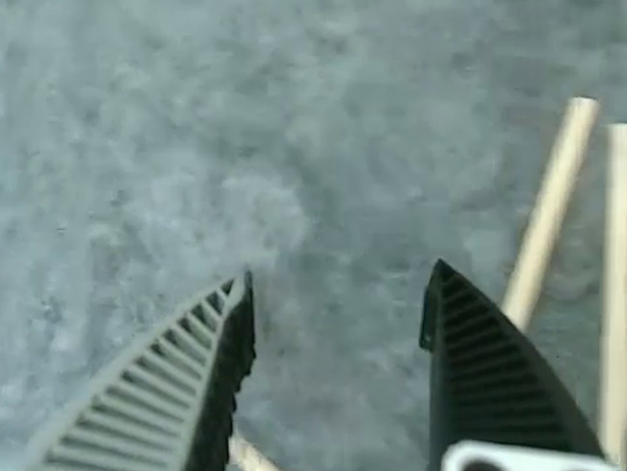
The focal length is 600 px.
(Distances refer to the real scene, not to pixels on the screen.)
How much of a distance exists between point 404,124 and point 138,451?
103mm

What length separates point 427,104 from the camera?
15.4cm

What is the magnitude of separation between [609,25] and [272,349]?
119 millimetres

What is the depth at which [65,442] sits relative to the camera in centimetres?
8.6

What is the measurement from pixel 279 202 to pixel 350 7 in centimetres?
5.4

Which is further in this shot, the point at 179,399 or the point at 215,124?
the point at 215,124

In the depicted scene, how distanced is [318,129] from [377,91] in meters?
0.018

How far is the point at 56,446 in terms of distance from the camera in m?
0.084

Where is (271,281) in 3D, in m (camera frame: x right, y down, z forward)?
(-0.011, 0.012, 0.158)

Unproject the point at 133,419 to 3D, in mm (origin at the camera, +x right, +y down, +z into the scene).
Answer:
(-26, 27, 89)

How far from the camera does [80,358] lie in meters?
0.164

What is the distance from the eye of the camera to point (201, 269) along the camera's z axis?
0.160 meters

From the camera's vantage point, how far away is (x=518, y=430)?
8.5 centimetres

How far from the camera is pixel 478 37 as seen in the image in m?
0.153

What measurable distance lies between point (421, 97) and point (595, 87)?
4.4 cm

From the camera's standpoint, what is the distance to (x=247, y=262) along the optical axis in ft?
0.519

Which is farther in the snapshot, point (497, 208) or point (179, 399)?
point (497, 208)

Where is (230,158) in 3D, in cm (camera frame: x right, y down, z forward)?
(-2.2, -2.0, 15.9)

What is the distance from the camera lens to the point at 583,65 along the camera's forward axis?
0.152m

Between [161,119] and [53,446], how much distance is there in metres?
0.097

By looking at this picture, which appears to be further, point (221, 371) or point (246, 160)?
point (246, 160)
